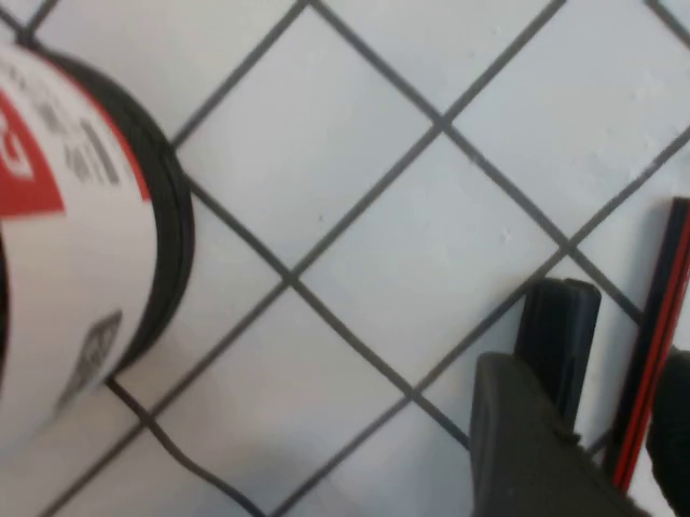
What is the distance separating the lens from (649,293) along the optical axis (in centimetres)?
14.3

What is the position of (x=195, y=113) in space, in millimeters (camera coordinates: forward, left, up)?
(144, 31, 34)

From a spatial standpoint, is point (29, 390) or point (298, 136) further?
point (298, 136)

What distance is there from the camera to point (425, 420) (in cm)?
15.0

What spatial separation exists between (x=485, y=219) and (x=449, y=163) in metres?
0.015

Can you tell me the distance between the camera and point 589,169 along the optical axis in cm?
14.0

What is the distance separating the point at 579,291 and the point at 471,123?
0.137 ft

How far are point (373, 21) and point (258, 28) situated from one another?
0.025 m

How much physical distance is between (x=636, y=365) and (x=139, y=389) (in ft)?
0.367

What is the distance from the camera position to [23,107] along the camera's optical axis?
0.290ft

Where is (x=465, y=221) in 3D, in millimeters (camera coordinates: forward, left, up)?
(143, -28, 10)

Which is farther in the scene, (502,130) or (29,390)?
(502,130)

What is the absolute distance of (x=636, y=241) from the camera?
0.467ft

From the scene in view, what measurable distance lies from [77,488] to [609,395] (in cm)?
12.5

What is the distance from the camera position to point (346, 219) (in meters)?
0.145

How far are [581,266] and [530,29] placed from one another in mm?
52

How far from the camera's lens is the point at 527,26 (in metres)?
0.137

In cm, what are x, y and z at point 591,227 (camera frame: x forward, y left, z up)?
(14.2, -5.5, 0.9)

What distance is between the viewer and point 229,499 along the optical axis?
0.509 ft

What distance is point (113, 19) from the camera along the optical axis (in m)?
0.142
